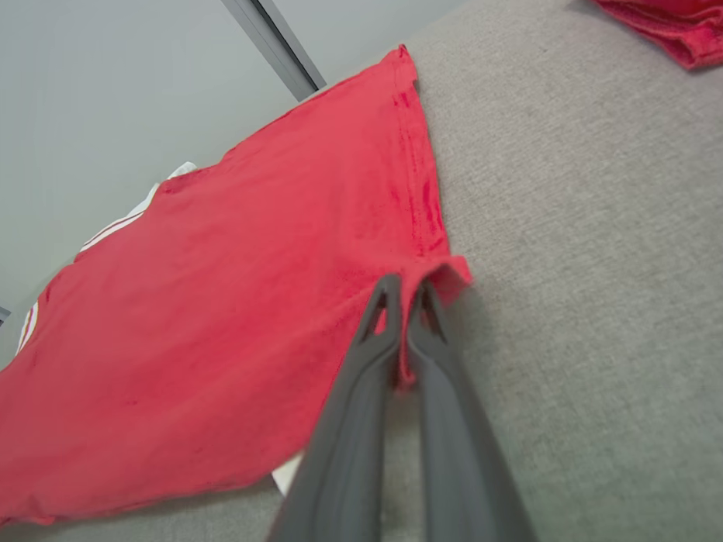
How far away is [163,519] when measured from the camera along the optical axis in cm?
17.0

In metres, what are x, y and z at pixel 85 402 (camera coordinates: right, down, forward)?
(-0.157, 0.075, 0.232)

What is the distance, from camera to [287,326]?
175mm

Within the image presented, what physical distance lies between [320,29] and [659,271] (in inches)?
26.64

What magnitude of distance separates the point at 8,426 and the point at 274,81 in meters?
0.616

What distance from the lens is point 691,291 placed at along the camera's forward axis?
103mm

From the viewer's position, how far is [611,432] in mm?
99

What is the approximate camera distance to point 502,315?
0.131 m

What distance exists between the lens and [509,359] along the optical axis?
123mm

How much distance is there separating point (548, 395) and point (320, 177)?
176 millimetres

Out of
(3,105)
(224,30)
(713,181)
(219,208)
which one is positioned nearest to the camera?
(713,181)

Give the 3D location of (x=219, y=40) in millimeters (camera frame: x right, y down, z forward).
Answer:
(-232, -380, 642)

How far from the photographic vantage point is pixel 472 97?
0.211 meters

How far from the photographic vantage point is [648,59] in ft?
0.510

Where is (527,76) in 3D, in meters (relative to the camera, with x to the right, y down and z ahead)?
(0.091, -0.107, 0.196)

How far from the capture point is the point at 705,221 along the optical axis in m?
0.110

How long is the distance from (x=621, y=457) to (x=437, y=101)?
20.7cm

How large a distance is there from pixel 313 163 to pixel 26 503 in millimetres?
231

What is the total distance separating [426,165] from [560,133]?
63mm

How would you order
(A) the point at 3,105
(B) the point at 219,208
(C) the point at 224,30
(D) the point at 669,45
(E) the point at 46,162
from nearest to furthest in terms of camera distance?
(D) the point at 669,45 → (B) the point at 219,208 → (C) the point at 224,30 → (A) the point at 3,105 → (E) the point at 46,162

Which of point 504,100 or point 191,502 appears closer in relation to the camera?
point 191,502

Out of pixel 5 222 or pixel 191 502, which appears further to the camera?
pixel 5 222

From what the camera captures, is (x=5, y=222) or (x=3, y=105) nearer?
(x=3, y=105)
